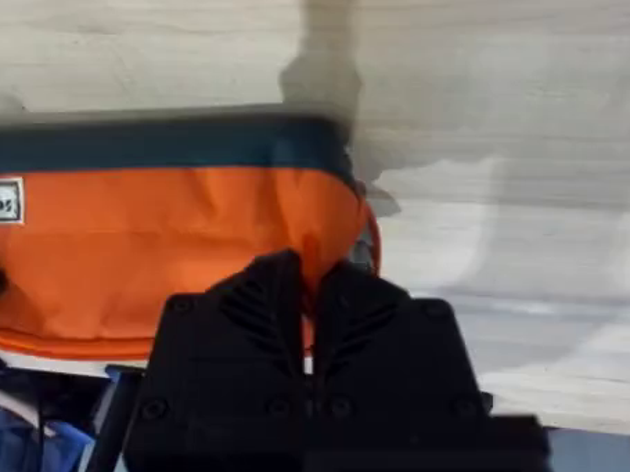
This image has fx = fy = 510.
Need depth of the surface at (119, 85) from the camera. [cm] 21.8 cm
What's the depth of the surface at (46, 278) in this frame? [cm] 21.8 cm
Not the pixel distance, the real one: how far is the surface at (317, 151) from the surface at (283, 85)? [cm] 3.1 cm
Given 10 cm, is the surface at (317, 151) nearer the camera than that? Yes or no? no
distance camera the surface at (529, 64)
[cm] 18.7 cm
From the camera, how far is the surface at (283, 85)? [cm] 20.7 cm
